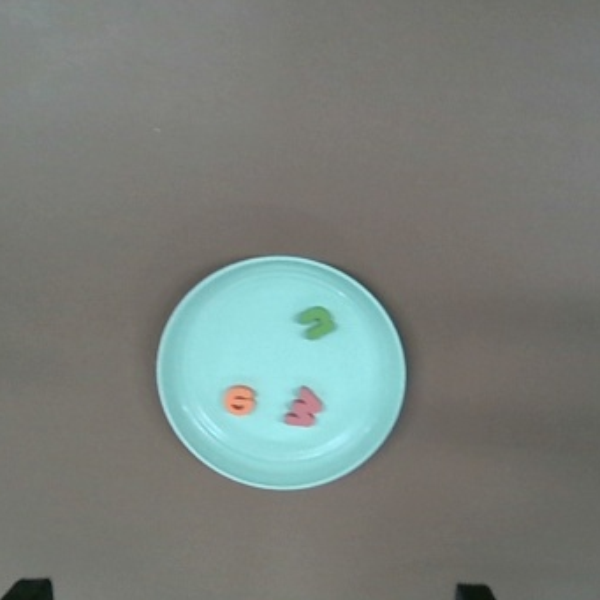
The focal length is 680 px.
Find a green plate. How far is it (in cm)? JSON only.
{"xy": [266, 453], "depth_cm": 58.6}
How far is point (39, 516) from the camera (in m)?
0.627
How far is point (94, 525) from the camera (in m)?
0.627
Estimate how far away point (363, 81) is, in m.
0.500
